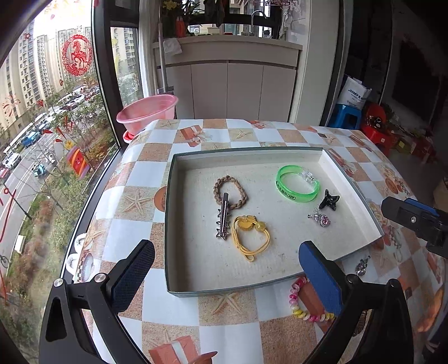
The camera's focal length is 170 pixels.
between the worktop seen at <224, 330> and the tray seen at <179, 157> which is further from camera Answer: The tray
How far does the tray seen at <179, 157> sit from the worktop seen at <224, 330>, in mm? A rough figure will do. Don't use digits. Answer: Two hundred fifty-three millimetres
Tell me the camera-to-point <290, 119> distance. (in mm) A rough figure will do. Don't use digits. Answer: One thousand four hundred thirty-eight millimetres
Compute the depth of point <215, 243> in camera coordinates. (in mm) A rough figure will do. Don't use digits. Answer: Two hundred three millimetres
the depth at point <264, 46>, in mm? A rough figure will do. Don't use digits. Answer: Nine hundred fifty-nine millimetres
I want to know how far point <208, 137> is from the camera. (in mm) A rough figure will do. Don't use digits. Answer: Three hundred seventy-five millimetres
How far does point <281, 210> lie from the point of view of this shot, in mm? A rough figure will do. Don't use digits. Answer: Two hundred thirty-seven millimetres
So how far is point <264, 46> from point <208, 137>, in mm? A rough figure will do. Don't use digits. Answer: One thousand two hundred millimetres
